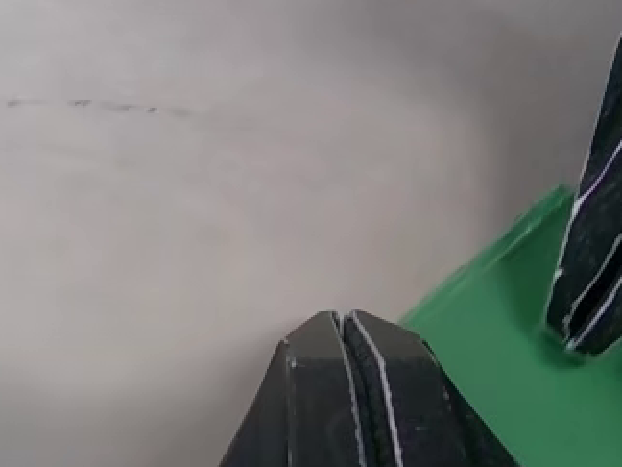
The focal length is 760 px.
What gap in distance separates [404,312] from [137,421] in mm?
40

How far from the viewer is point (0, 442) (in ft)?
0.294

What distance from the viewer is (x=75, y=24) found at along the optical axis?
5.40 inches

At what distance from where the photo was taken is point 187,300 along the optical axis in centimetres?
10.5

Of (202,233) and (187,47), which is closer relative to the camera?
(202,233)

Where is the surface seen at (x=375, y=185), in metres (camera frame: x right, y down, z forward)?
(0.010, -0.007, 0.121)

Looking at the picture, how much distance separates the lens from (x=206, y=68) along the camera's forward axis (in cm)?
13.4

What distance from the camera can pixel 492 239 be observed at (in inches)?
4.59

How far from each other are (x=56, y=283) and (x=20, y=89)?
0.040 m

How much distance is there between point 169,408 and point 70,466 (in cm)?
1.4

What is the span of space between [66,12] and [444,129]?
2.81 inches

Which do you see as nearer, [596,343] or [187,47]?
[596,343]

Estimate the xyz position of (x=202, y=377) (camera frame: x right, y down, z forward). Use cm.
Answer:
(-1.4, 1.9, 9.8)

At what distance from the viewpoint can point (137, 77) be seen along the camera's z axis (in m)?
0.131

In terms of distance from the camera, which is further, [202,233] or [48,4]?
[48,4]

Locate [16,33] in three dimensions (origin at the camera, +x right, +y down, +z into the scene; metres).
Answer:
(-0.052, -0.035, 0.134)

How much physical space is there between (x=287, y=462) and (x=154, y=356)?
1.57 inches

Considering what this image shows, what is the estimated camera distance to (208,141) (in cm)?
12.4

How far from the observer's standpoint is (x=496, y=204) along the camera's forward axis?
0.398 feet

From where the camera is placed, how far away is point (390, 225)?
0.383ft

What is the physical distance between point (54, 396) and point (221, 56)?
69mm
